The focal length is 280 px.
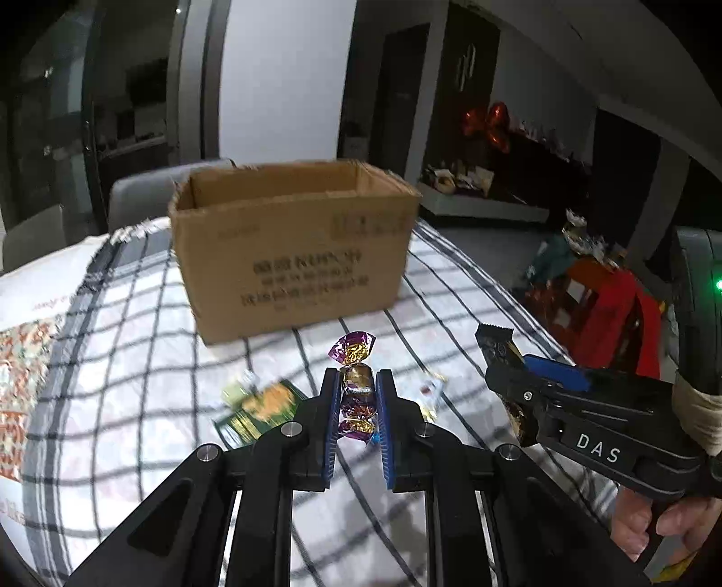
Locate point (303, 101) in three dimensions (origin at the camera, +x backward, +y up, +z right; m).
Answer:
(-1.044, 0.983, -0.260)

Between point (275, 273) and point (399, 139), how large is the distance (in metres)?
3.00

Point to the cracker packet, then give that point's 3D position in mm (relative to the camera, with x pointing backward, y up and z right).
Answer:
(497, 343), at (-174, -26, 97)

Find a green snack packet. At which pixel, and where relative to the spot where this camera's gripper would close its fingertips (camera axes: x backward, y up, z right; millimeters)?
(257,411), offset (-80, -53, -83)

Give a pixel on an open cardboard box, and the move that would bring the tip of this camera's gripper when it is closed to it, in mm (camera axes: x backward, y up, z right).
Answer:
[289, 244], offset (-102, 89, -59)

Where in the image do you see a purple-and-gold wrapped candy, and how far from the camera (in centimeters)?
(354, 352), 13.7 centimeters

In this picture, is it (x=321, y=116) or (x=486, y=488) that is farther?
(x=321, y=116)

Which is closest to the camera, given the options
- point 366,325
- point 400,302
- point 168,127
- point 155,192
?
point 366,325

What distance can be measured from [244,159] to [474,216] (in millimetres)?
2122

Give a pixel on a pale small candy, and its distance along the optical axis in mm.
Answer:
(237, 391), 228 mm

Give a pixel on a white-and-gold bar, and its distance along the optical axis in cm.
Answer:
(429, 391), 25.4 cm

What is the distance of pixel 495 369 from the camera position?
15.5 centimetres

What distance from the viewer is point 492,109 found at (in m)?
2.02

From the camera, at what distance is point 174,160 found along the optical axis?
1.16 metres

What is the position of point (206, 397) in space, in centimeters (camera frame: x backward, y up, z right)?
(-22.5, -8.5, -14.3)

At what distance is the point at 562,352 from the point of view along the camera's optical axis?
0.32 metres

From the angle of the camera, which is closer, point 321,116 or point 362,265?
point 362,265

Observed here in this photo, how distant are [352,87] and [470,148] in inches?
68.86

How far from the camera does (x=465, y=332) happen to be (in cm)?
33.8

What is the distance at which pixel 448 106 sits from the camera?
194.2 centimetres

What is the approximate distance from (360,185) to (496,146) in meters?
2.47

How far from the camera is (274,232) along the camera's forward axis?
21.9 centimetres

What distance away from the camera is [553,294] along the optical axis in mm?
507
